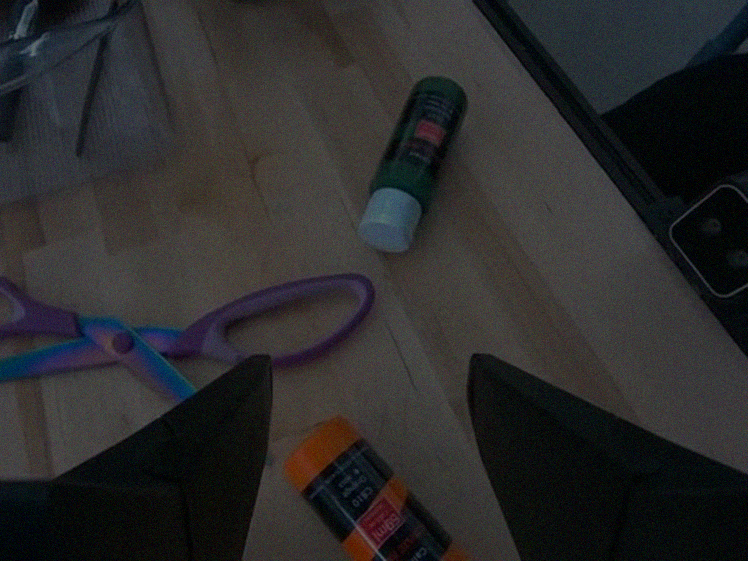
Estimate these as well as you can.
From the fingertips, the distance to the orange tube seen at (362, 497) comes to four inches.
